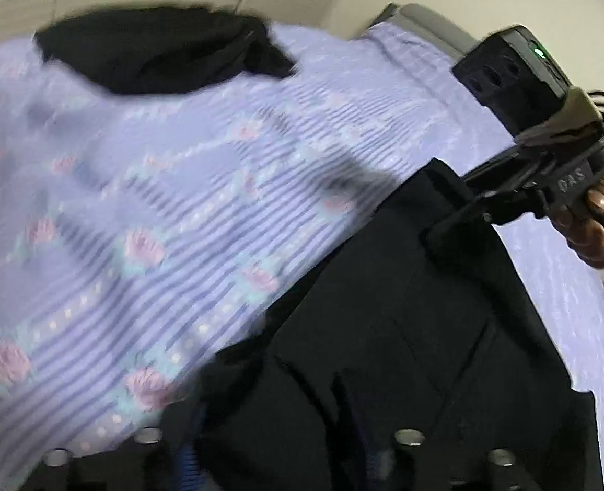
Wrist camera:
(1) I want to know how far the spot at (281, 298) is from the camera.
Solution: Approx. 158 mm
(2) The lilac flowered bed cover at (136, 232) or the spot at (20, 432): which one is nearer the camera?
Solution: The spot at (20, 432)
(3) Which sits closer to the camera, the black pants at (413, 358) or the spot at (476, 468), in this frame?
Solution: The spot at (476, 468)
